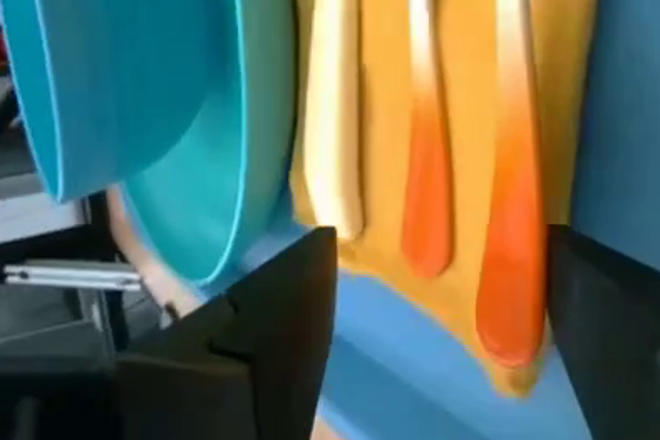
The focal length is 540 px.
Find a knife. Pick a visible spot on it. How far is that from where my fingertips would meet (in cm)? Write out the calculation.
Where the fingertips would meet: pixel (436, 245), depth ~ 10.9 cm
Knife: pixel (332, 111), depth ~ 17.1 cm
Forward = object depth - fingertip depth = 17.1 - 10.9 = 6.2 cm
Right of the fingertips ~ -2.7 cm
Down from the fingertips ~ -3.2 cm
Straight-line distance = sqrt(forward**2 + right**2 + down**2) = sqrt(6.2**2 + (-2.7)**2 + (-3.2)**2) = 7.5 cm
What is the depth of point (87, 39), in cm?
17.5
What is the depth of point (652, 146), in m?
0.106
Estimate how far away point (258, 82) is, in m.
0.174
